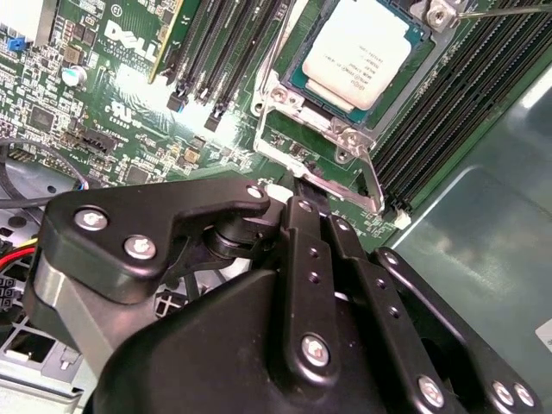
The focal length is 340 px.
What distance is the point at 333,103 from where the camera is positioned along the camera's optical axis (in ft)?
0.59

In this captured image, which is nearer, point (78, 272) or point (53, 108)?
point (78, 272)

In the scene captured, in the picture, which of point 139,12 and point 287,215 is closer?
point 287,215

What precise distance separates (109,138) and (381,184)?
0.16 m

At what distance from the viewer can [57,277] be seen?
0.07 metres

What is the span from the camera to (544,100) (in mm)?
174

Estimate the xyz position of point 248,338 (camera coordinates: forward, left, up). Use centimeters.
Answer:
(6.8, 0.5, -2.7)

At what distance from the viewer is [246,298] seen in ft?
0.25

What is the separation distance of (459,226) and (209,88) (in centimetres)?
15.3

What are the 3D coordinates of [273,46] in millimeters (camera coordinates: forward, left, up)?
(169, 1, 79)

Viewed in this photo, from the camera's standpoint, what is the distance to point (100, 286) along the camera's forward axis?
0.220ft

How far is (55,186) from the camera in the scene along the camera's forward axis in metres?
0.23

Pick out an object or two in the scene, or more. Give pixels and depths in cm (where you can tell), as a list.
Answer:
- cpu cover (281,103): 18.0 cm
- thin metal rod (504,11)

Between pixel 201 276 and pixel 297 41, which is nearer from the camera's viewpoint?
pixel 297 41

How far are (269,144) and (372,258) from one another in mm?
100

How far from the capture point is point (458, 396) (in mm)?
84

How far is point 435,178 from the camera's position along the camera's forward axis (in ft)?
0.68

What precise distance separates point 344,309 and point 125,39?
6.46 inches
